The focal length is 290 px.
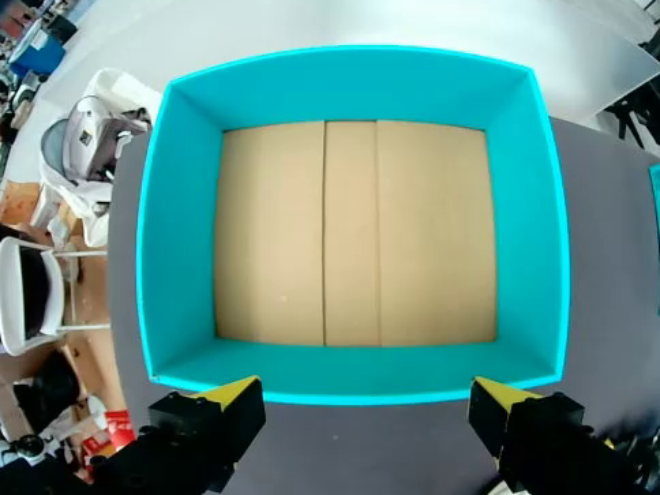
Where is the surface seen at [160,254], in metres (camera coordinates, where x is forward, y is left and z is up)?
(0.250, 0.169, -0.003)

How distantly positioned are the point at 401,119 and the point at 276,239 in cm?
21.6

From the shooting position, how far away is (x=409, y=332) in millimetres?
316

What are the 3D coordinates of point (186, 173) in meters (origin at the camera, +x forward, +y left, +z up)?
(0.292, 0.165, 0.085)

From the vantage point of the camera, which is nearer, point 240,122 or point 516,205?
point 516,205

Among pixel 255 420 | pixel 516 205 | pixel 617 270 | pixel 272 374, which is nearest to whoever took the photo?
pixel 255 420

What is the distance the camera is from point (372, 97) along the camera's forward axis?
11.45 inches

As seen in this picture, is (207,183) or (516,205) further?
(207,183)

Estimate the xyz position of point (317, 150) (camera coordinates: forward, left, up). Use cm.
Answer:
(34.7, 1.8, 12.1)

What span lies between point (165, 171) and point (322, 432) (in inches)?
14.29

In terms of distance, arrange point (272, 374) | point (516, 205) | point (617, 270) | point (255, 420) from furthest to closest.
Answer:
point (617, 270), point (516, 205), point (272, 374), point (255, 420)

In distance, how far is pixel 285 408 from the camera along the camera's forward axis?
0.332 metres

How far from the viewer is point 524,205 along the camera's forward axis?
0.243 m

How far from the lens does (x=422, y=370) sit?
0.771ft

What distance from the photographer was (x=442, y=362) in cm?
25.2

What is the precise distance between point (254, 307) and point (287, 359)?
0.088 metres

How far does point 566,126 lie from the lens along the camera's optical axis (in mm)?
315

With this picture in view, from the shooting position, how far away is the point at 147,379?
0.361 metres

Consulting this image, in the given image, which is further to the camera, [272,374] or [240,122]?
[240,122]

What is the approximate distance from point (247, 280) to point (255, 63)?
0.245 meters

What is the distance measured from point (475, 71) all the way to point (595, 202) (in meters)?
0.295

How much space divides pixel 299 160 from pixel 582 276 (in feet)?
1.401

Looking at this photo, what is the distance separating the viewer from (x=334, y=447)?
0.320 metres
